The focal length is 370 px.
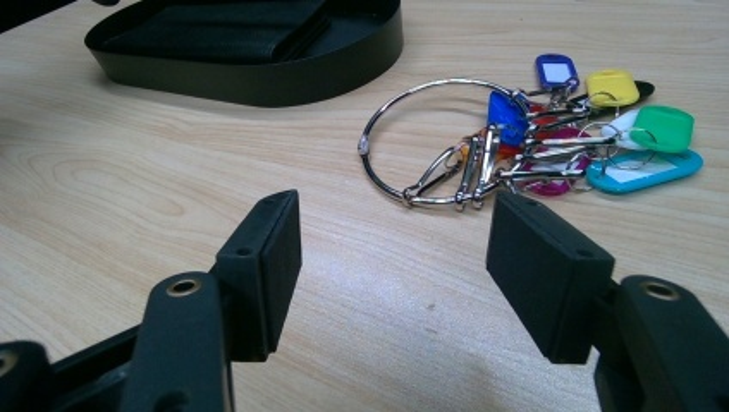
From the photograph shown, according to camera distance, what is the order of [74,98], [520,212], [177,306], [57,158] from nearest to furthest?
[177,306]
[520,212]
[57,158]
[74,98]

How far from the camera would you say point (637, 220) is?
146mm

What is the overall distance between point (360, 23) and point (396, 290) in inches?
10.26

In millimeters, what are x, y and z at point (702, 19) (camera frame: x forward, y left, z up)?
(244, -223, 123)

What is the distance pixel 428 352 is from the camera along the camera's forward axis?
123 millimetres

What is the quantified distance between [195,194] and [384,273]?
0.379 ft

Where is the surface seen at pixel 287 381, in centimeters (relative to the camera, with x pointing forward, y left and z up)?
(12.4, 2.5, -5.8)

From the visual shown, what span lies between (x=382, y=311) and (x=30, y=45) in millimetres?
526

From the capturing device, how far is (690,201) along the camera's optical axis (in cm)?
14.9

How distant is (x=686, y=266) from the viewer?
0.130 m

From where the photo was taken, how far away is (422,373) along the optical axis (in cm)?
11.9

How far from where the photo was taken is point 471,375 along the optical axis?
117 mm

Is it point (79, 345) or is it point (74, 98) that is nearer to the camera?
point (79, 345)

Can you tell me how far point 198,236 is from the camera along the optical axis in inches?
6.97

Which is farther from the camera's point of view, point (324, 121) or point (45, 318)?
point (324, 121)

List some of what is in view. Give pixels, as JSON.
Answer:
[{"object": "key ring", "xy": [430, 139]}]

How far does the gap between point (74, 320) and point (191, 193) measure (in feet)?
0.251

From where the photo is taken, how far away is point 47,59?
0.380 m
